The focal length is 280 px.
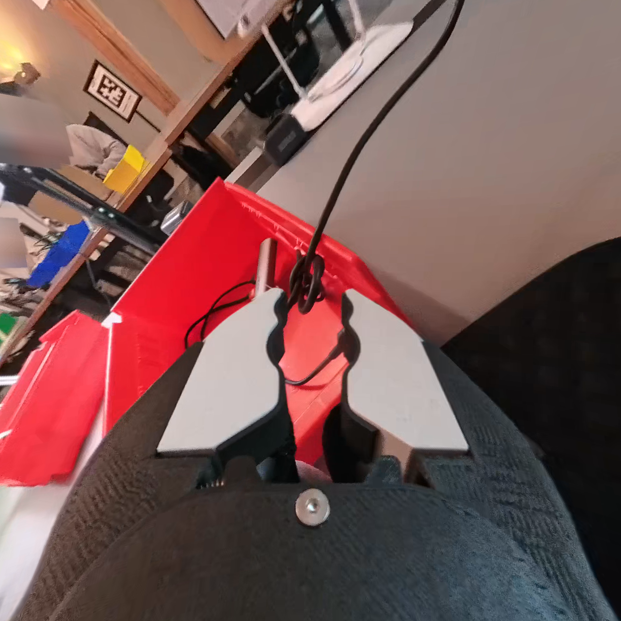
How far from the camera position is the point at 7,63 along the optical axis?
422.3cm

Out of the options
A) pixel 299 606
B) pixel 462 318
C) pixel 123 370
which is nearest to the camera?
pixel 299 606

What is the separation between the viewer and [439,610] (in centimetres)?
3.8

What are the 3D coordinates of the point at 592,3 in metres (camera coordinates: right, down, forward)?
(0.257, -0.279, 0.254)

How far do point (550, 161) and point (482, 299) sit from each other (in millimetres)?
122

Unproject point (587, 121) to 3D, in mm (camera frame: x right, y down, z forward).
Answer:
(206, -141, 207)

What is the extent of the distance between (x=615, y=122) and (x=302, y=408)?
312 millimetres

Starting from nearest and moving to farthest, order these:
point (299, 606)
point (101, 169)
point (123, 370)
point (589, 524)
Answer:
point (299, 606) < point (589, 524) < point (123, 370) < point (101, 169)

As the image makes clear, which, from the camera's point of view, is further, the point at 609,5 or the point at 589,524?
the point at 609,5

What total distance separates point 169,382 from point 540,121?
328mm

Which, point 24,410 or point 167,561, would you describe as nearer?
point 167,561

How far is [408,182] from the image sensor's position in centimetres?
29.2

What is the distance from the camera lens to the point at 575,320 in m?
0.143

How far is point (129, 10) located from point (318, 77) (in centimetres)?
401.3

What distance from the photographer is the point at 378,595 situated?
0.129ft

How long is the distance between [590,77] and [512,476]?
0.330 m

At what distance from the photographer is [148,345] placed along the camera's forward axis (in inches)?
13.04

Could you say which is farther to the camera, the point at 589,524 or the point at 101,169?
the point at 101,169

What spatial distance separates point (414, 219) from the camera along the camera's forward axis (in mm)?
265

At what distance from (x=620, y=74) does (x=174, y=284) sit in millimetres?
462

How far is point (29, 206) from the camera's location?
1519mm

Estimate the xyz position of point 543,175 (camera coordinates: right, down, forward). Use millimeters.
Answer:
(174, -101, 208)

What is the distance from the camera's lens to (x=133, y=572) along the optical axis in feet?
0.138
